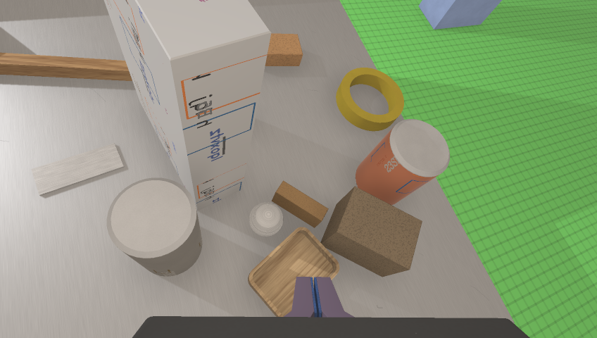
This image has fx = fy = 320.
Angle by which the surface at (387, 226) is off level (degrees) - 0 degrees
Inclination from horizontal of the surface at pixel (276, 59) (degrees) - 90 degrees
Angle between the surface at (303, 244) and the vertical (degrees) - 90 degrees
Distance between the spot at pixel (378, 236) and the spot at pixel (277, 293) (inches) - 5.1 in
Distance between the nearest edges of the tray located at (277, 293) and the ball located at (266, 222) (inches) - 0.5 in
